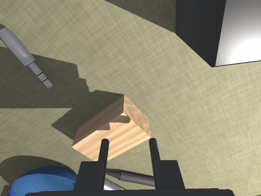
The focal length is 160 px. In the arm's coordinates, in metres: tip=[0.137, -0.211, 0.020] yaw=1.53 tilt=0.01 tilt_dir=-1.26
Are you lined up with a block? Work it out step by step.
Block: at (114, 128)
Where the gripper would land: (129, 122)
Gap right in the picture: about -0.016 m
Gap up in the picture: about -0.007 m
Picture right, in the arm's axes = (cos(yaw), sin(yaw)) = (cos(1.53), sin(1.53)) = (0.041, 0.999)
Picture up, in the arm's axes = (-sin(yaw), cos(yaw)) = (-0.999, 0.041)
Move = gap right * picture right + gap up * picture up = -0.016 * (0.041, 0.999) + (-0.007) * (-0.999, 0.041) = (0.006, -0.016) m
Goal = tip + move = (0.137, -0.211) + (0.006, -0.016) = (0.143, -0.227) m
Length of the move = sqrt(0.006^2 + (-0.016)^2) = 0.017 m
Lined up (within 0.02 m)? 0.017 < 0.02, so yes
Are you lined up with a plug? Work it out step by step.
Plug: at (23, 54)
Where the gripper would land: (129, 122)
Gap right in the picture: about -0.097 m
Gap up in the picture: about 0.065 m
Picture right, in the arm's axes = (cos(yaw), sin(yaw)) = (cos(1.53), sin(1.53)) = (0.041, 0.999)
Picture up, in the arm's axes = (-sin(yaw), cos(yaw)) = (-0.999, 0.041)
Move = gap right * picture right + gap up * picture up = -0.097 * (0.041, 0.999) + 0.065 * (-0.999, 0.041) = (-0.069, -0.094) m
Goal = tip + move = (0.137, -0.211) + (-0.069, -0.094) = (0.068, -0.305) m
Length of the move = sqrt((-0.069)^2 + (-0.094)^2) = 0.117 m
Lined up (within 0.02 m)? 0.117 >= 0.02, so no
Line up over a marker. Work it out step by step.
Marker: at (132, 177)
Where the gripper would land: (129, 122)
Gap right in the picture: about 0.005 m
Gap up in the picture: about -0.141 m
Picture right, in the arm's axes = (cos(yaw), sin(yaw)) = (cos(1.53), sin(1.53)) = (0.041, 0.999)
Picture up, in the arm's axes = (-sin(yaw), cos(yaw)) = (-0.999, 0.041)
Move = gap right * picture right + gap up * picture up = 0.005 * (0.041, 0.999) + (-0.141) * (-0.999, 0.041) = (0.141, -0.001) m
Goal = tip + move = (0.137, -0.211) + (0.141, -0.001) = (0.278, -0.212) m
Length of the move = sqrt(0.141^2 + (-0.001)^2) = 0.141 m
Already lined up (within 0.02 m)? 0.141 >= 0.02, so no
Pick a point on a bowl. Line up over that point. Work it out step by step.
Bowl: at (44, 180)
Where the gripper would land: (129, 122)
Gap right in the picture: about -0.148 m
Gap up in the picture: about -0.162 m
Picture right, in the arm's axes = (cos(yaw), sin(yaw)) = (cos(1.53), sin(1.53)) = (0.041, 0.999)
Picture up, in the arm's axes = (-sin(yaw), cos(yaw)) = (-0.999, 0.041)
Move = gap right * picture right + gap up * picture up = -0.148 * (0.041, 0.999) + (-0.162) * (-0.999, 0.041) = (0.156, -0.154) m
Goal = tip + move = (0.137, -0.211) + (0.156, -0.154) = (0.293, -0.365) m
Length of the move = sqrt(0.156^2 + (-0.154)^2) = 0.219 m
Already lined up (within 0.02 m)? 0.219 >= 0.02, so no
